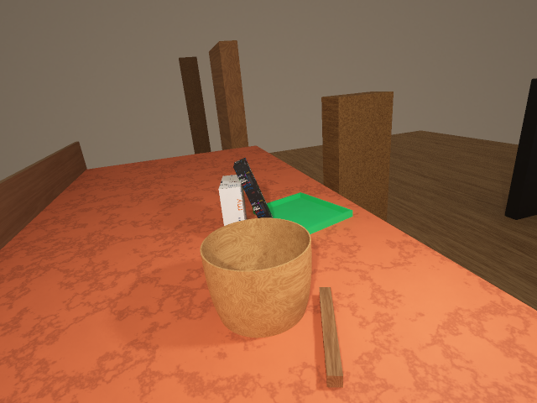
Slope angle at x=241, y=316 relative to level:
83°
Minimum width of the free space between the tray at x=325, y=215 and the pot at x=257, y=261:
17.8 centimetres
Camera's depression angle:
21°
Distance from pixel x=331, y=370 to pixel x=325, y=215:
55.2 centimetres
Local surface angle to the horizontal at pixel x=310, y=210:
0°
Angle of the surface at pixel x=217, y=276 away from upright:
1°
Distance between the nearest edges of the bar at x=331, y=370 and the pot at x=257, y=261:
1.9 centimetres
